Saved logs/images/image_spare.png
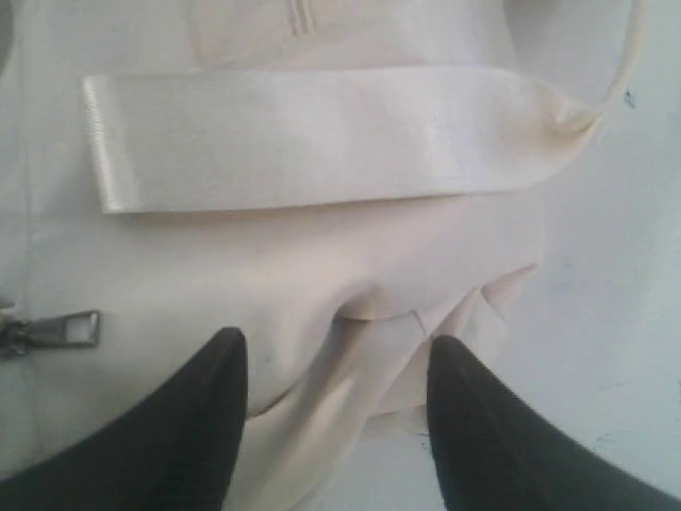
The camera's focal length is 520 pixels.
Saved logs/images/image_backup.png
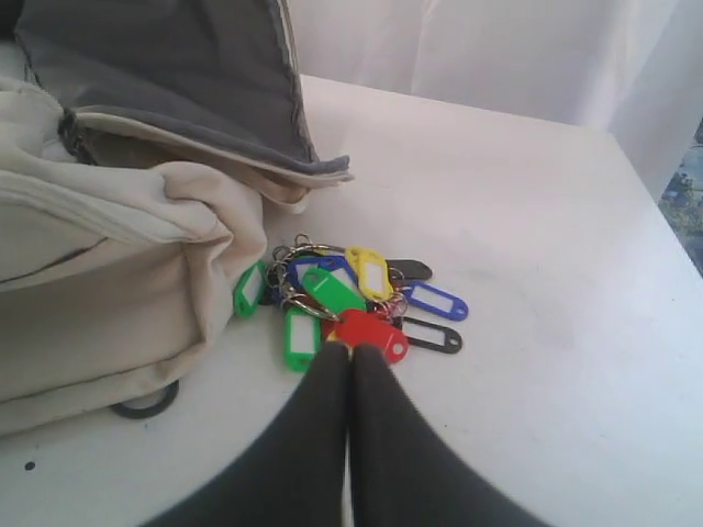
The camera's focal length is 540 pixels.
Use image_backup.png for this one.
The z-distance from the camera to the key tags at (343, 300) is 340 mm.
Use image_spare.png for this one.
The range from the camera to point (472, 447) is 88 mm.
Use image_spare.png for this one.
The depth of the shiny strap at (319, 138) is 138 mm.
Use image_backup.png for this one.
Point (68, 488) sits 250 mm from the camera.
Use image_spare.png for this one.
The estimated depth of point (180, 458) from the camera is 73 mm.
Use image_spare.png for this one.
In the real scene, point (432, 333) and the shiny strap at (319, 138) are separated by 75 mm, point to point.
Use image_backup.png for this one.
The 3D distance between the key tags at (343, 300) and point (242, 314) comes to 64 mm.
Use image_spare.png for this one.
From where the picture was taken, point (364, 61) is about 141 mm away.
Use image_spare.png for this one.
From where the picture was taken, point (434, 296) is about 149 mm away.
